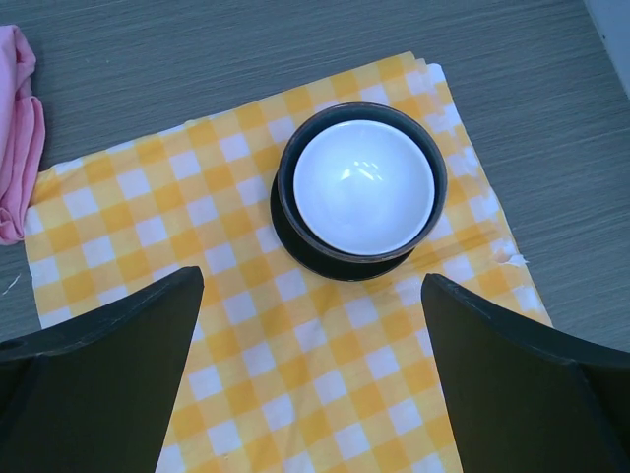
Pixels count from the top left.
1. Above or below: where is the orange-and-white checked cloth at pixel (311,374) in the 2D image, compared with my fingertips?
The orange-and-white checked cloth at pixel (311,374) appears below the fingertips in the 2D image.
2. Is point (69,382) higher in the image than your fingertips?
No.
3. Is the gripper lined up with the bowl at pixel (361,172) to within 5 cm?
No
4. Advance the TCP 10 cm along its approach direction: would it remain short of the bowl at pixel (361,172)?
Yes
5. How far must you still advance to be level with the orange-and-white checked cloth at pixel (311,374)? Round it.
5 cm along the approach axis.
